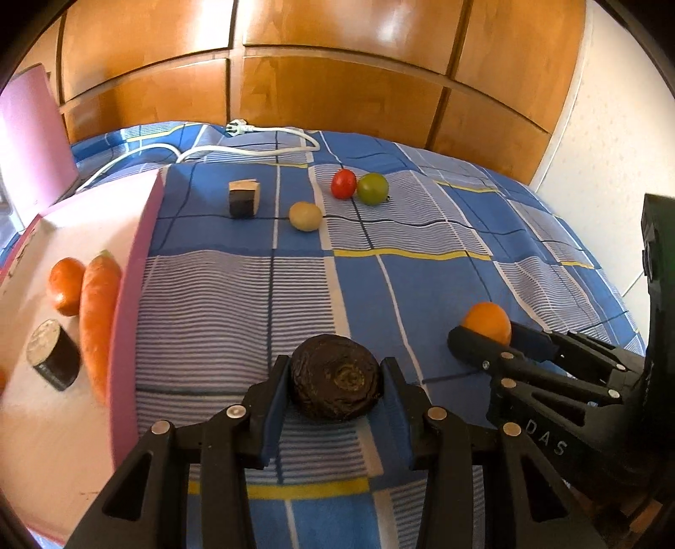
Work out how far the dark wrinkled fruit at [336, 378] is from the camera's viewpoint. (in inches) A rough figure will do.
4 in

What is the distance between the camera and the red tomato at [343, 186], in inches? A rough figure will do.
9 in

